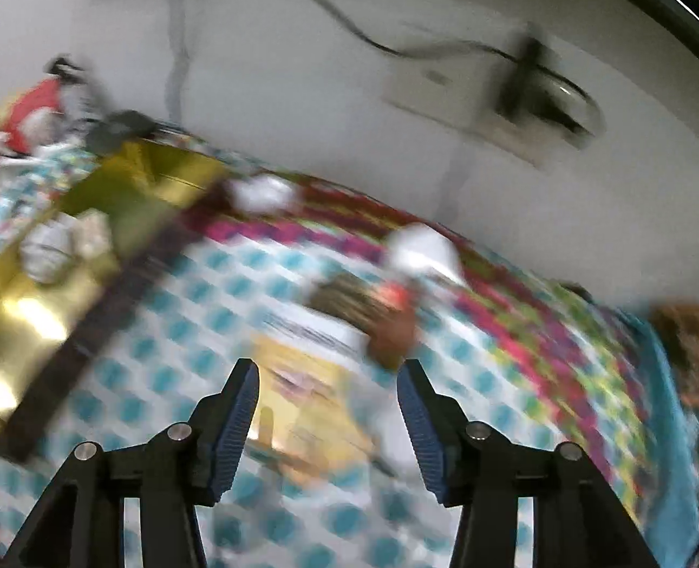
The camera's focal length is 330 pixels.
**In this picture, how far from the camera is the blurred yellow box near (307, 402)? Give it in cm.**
16.3

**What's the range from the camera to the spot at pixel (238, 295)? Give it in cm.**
26.6

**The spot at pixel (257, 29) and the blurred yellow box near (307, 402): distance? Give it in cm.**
36.4

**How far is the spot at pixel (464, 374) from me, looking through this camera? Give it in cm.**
25.4

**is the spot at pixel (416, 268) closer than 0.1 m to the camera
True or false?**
False

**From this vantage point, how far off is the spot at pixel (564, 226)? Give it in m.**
0.302

